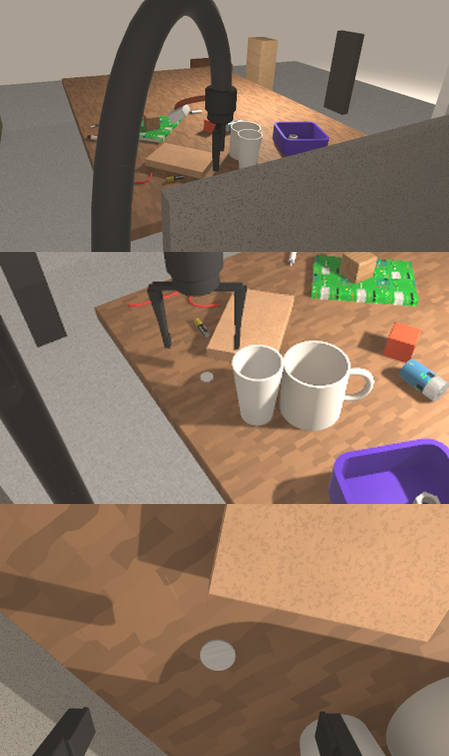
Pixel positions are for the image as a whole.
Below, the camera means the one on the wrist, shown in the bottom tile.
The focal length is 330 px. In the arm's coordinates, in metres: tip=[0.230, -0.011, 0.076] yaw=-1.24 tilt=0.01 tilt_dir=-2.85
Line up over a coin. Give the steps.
Coin: pixel (217, 655)
Where the gripper would land: (211, 650)
Error right in the image ≈ 0.003 m
Error up in the image ≈ -0.004 m
Image right, in the arm's axes = (cos(yaw), sin(yaw)) = (cos(-1.24), sin(-1.24)) = (0.325, -0.946)
Image up, in the arm's axes = (-sin(yaw), cos(yaw)) = (0.946, 0.325)
Move = error right × image right + error up × image up = 0.003 × (0.325, -0.946) + (-0.004) × (0.946, 0.325) = (-0.003, -0.004) m
Target = tip + move = (0.230, -0.011) + (-0.003, -0.004) = (0.227, -0.015) m
Length of the move = √((-0.003)² + (-0.004)²) = 0.005 m
Lined up already (within 0.02 m)? 0.005 < 0.02, so yes
